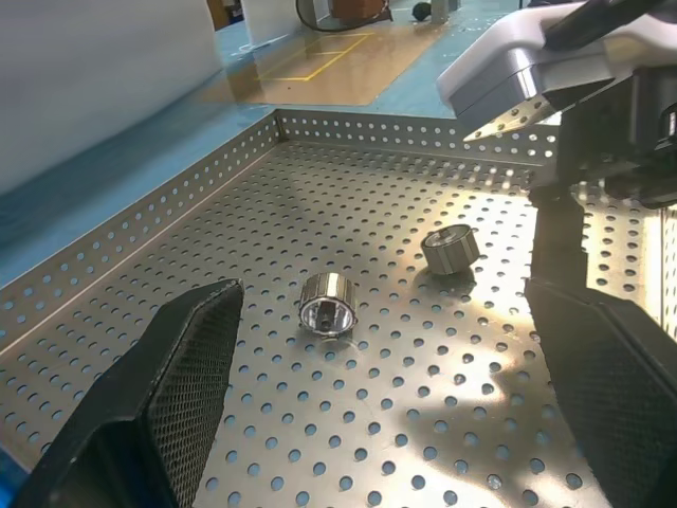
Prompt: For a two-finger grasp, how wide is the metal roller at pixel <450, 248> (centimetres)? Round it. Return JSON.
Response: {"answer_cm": 3}

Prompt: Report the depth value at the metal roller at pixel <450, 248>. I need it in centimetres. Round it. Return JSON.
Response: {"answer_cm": 27}

